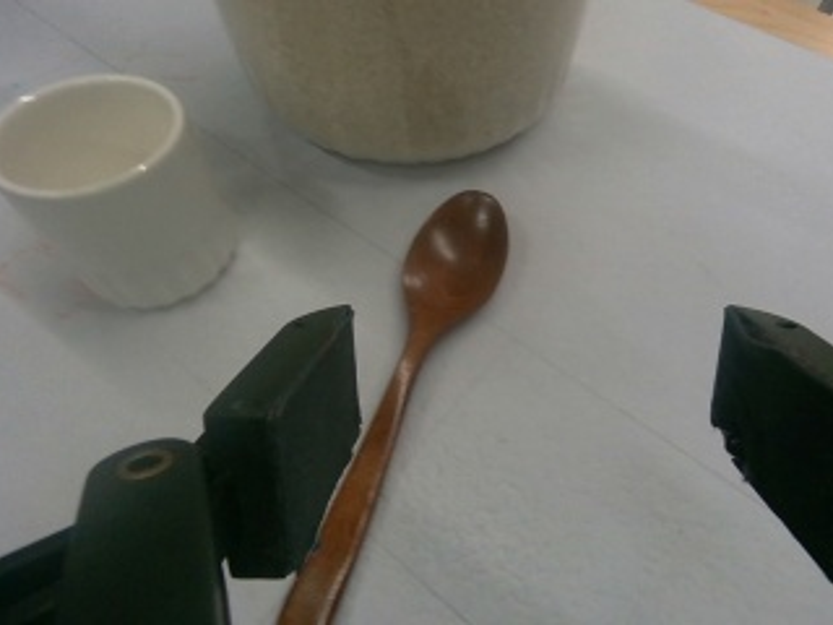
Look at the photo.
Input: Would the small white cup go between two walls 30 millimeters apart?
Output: no
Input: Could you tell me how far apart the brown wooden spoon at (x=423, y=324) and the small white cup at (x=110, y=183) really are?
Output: approximately 115 millimeters
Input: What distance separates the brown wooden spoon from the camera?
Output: approximately 225 millimeters
